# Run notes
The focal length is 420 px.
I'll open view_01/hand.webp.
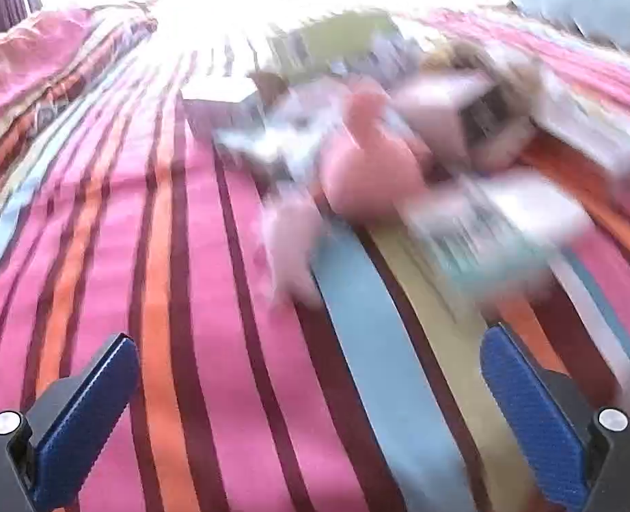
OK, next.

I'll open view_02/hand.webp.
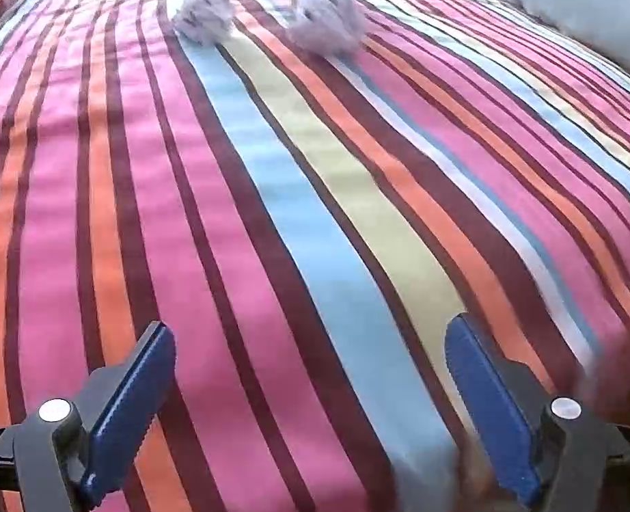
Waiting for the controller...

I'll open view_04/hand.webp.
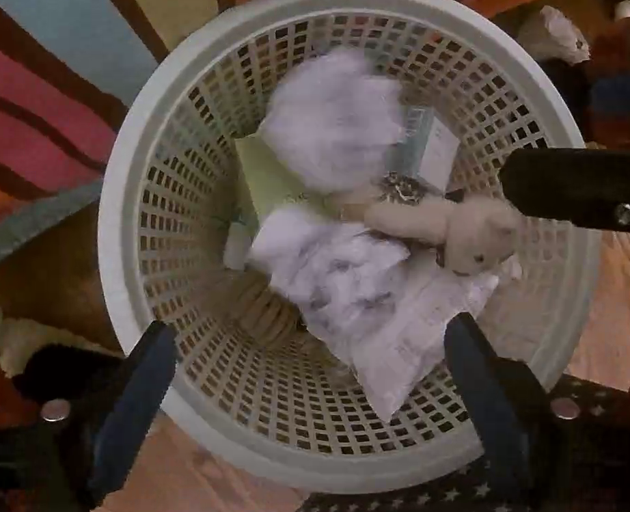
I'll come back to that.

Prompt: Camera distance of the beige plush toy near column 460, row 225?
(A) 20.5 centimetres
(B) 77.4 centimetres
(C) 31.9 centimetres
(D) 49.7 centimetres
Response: A

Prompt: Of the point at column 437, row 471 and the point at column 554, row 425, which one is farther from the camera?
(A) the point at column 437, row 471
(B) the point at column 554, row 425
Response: A

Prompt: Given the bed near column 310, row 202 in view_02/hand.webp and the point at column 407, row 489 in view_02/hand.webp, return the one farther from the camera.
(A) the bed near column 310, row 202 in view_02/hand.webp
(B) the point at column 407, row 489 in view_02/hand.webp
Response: A

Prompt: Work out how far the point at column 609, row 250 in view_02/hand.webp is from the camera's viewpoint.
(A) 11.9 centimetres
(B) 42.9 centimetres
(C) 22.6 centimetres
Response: C

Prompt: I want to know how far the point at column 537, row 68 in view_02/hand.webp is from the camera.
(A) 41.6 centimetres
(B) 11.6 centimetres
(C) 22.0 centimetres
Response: A

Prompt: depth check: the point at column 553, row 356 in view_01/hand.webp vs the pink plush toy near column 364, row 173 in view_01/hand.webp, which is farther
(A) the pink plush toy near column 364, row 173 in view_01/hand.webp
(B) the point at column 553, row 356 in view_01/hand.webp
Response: A

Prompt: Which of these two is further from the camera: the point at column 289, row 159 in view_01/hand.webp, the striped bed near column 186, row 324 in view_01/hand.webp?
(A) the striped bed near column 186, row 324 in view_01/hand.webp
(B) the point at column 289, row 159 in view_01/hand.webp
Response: B

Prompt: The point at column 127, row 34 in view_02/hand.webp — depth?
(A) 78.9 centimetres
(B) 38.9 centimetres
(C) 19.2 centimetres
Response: B

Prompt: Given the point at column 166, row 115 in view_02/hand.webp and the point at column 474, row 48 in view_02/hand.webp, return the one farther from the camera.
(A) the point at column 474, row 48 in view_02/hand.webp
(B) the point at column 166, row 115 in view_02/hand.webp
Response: A

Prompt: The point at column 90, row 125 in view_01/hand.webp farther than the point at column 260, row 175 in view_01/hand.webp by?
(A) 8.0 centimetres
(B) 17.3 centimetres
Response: B

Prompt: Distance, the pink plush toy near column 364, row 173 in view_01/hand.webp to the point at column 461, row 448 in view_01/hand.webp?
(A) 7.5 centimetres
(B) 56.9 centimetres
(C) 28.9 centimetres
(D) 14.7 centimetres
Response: D

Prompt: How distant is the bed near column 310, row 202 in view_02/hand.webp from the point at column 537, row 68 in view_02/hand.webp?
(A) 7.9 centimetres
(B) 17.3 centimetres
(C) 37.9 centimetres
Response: C

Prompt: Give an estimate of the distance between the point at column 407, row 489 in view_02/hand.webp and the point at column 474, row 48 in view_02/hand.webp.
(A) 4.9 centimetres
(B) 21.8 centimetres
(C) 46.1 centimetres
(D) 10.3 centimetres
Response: C

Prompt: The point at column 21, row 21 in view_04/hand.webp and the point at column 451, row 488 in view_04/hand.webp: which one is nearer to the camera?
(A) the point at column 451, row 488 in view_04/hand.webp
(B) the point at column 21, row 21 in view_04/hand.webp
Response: B

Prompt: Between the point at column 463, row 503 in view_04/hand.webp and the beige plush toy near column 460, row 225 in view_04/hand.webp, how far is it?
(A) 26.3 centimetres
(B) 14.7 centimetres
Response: B

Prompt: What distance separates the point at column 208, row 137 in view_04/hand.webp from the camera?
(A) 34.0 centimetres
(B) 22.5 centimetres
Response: B

